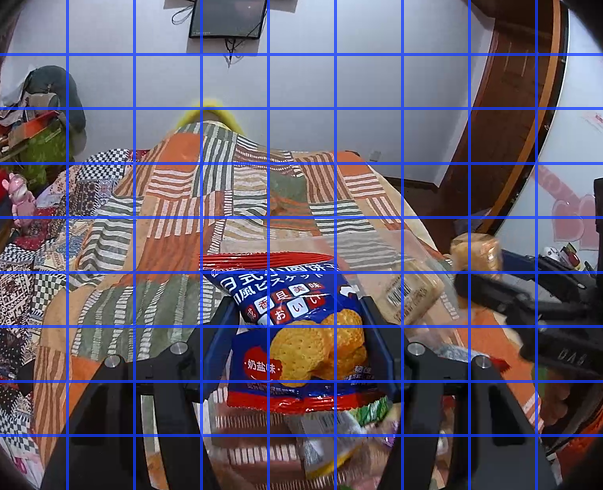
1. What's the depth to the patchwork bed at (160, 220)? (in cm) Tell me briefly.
Close to 45.8cm.
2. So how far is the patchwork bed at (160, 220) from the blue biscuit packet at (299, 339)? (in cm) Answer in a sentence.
They're about 48.5cm apart.
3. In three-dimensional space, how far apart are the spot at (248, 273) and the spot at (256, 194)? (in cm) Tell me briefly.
Estimated: 43.2cm.
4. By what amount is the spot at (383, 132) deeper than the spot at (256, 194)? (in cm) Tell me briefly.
Around 114.3cm, I think.
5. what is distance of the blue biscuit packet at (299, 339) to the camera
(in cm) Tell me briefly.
Depth: 8.9cm.
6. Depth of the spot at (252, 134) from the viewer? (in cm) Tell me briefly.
142.1cm or so.
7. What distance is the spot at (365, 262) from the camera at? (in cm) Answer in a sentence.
It's about 37.4cm away.
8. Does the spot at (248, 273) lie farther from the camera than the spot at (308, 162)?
no
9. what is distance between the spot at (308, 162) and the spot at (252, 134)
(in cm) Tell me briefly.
Roughly 91.7cm in a straight line.
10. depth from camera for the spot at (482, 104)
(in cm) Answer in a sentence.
The depth is 140.8cm.
